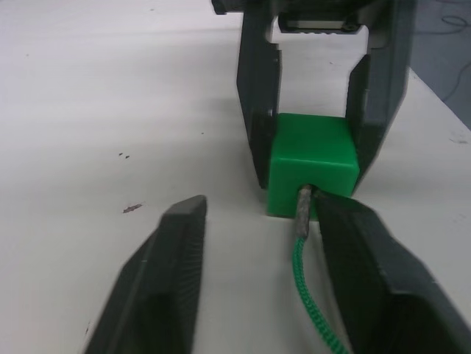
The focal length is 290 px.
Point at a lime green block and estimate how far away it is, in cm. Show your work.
Pixel: (313, 150)
Endpoints: (270, 163), (358, 170)
Span in the image = √((358 - 270)² + (170 - 163)²) = 88 px
Real span ≈ 2.8 cm
Depth = focal length · real span / span in the image = 290 · 2.8 / 88 = 9.2 cm
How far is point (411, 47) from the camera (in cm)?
9.5
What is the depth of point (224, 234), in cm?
10.8
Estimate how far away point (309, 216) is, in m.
0.100
